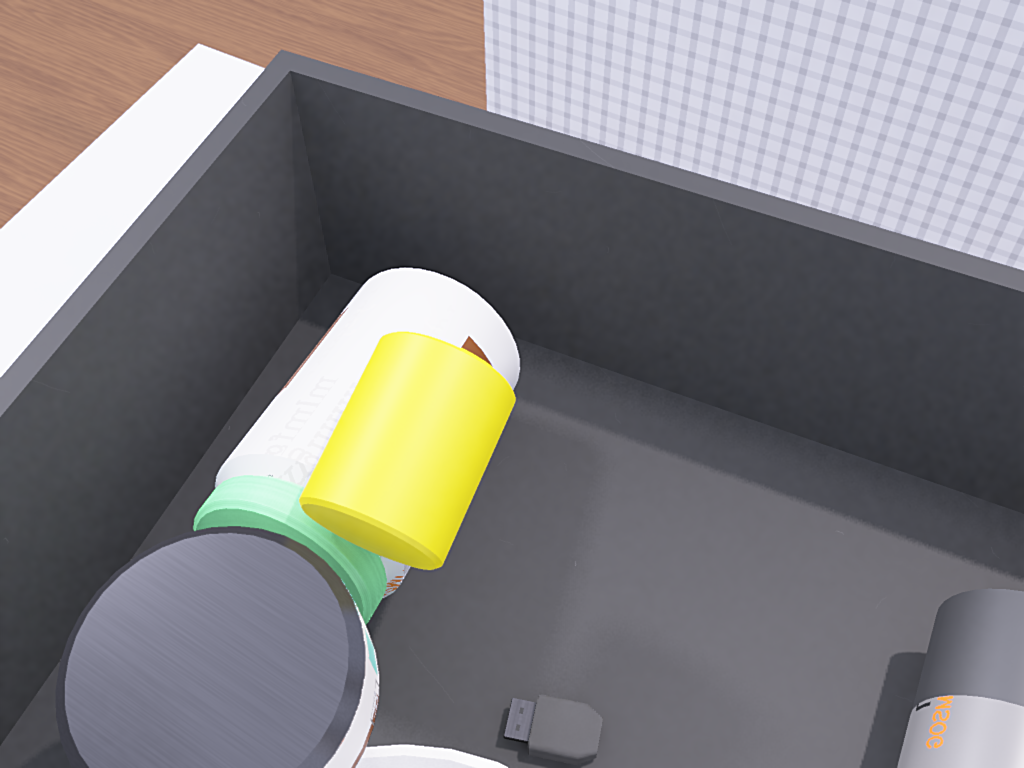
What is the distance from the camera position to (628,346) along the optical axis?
19.25 inches

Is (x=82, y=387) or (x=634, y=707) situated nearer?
(x=82, y=387)

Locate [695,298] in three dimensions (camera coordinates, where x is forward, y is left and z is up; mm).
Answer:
(448, -70, 33)

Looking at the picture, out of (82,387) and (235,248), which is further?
(235,248)

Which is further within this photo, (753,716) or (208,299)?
(208,299)

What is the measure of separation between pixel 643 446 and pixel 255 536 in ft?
0.64

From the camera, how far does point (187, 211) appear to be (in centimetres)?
41.2

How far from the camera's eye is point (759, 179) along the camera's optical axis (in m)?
0.97

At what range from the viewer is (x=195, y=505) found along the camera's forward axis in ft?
1.54

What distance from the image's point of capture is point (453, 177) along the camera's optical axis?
453mm

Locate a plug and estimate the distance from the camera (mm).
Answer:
(555, 728), 406 mm

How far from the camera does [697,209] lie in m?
0.41

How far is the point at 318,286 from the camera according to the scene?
0.53 meters

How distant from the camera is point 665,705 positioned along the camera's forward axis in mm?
421

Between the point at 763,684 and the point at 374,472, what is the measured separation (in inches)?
7.07

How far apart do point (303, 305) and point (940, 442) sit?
0.27 metres

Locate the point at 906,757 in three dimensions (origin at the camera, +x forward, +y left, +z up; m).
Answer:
(0.374, -0.125, -0.119)
